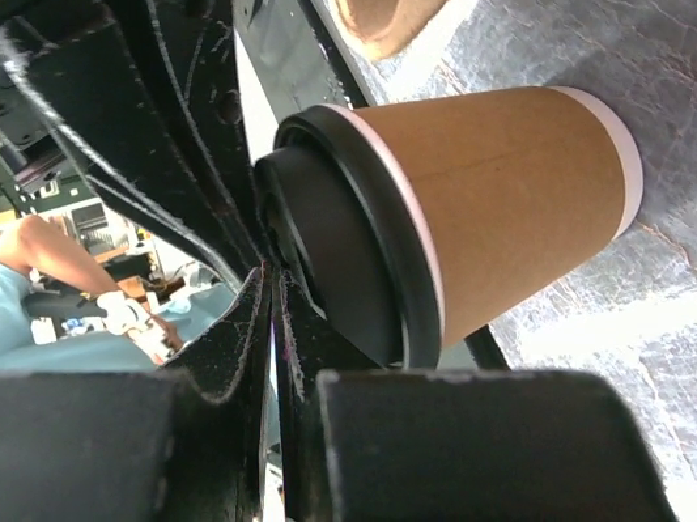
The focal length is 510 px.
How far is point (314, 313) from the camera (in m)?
0.107
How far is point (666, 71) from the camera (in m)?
0.146
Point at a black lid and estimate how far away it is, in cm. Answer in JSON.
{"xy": [338, 217], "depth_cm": 12.7}
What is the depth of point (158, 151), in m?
0.129
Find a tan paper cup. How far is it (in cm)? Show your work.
Location: (514, 182)
Edge pixels: (397, 105), (525, 298)
Size in the image = sqrt((525 - 397)^2 + (298 - 105)^2) = 232 px
Physical size: about 6.6 cm
Distance = focal length * physical size / size in the image = 510 * 6.6 / 232 = 14.5 cm
